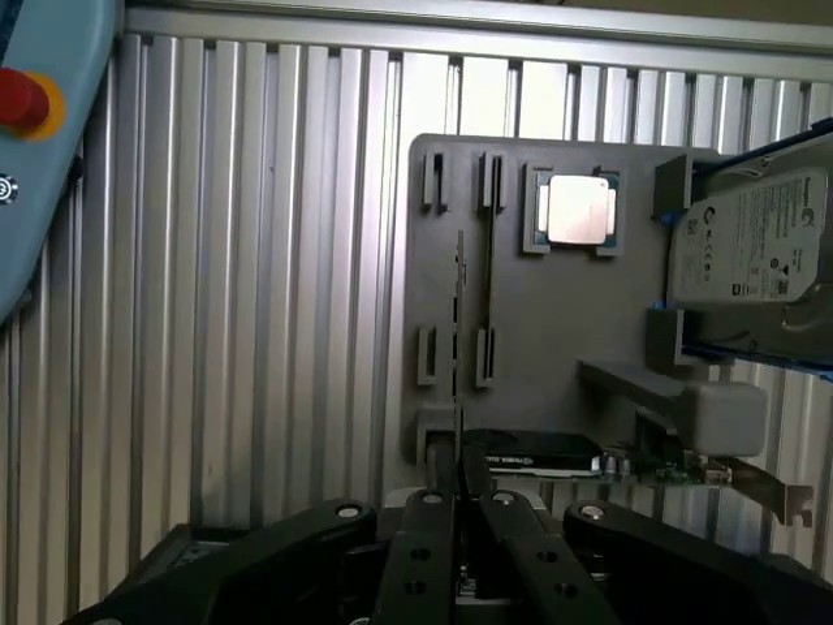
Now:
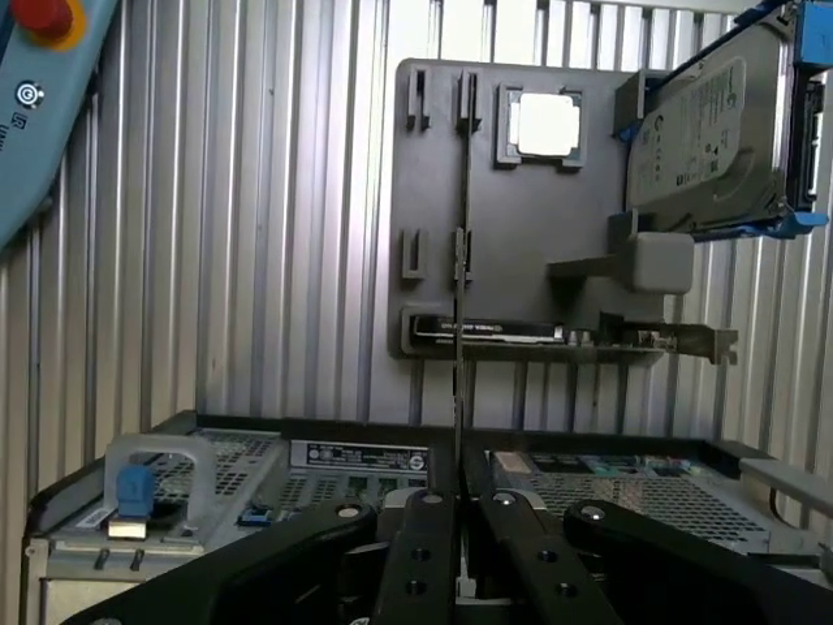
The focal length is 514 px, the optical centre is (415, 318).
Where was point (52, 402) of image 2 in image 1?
[33, 511]
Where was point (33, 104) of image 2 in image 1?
[7, 199]
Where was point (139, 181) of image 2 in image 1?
[127, 270]
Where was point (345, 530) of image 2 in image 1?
on the gripper
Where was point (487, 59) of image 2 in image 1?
[511, 129]
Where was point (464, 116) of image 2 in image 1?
[486, 202]
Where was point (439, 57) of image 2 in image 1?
[458, 131]
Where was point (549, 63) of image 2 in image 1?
[581, 134]
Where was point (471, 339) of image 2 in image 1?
[496, 471]
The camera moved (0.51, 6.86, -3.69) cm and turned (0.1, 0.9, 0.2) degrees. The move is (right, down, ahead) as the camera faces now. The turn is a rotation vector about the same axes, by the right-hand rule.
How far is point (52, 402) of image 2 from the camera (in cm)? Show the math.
Same point in image 1: (33, 511)
Lens distortion: small
Corrected for the turn = (33, 511) rotated by (-0.1, -0.9, -0.2) degrees = (21, 516)
Parallax in y = 516 - 402 = 114 px
Pixels from centre = 516 - 318 = 198 px
Depth = (focal length × move down - pixels from centre × move ahead) / parallax = (514 × 6.86 - 198 × (-3.69)) / 114 = (3526.04 - (-730.62)) / 114 = 4256.66 / 114 = 37.3 cm
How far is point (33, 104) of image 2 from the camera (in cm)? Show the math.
Same point in image 1: (7, 199)
Lens distortion: small
Corrected for the turn = (7, 199) rotated by (-0.1, -0.9, -0.2) degrees = (-7, 200)
Parallax in y = 200 - 104 = 96 px
Pixels from centre = 200 - 318 = -118 px
Depth = (focal length × move down - pixels from centre × move ahead) / parallax = (514 × 6.86 - (-118) × (-3.69)) / 96 = (3526.04 - 435.42) / 96 = 3090.62 / 96 = 32.2 cm
